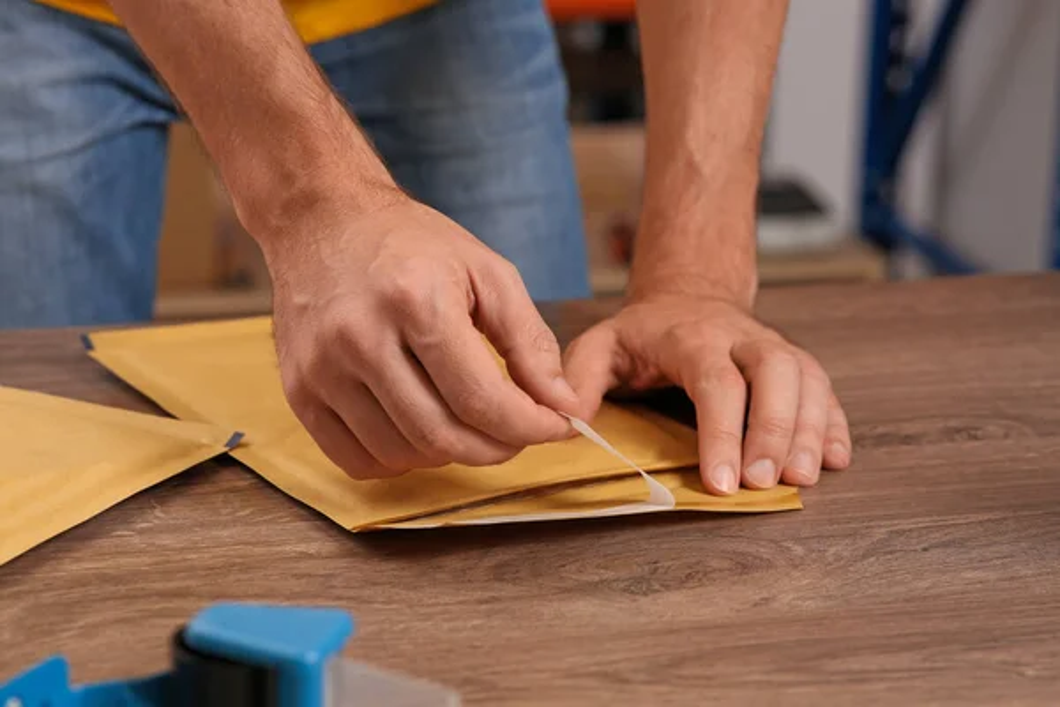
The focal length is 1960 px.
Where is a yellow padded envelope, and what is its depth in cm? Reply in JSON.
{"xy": [310, 478], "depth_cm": 67.8}
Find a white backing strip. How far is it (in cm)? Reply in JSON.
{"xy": [628, 509], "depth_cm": 64.7}
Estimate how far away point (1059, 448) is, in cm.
71.3
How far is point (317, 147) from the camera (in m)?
0.68
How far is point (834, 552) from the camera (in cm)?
63.0
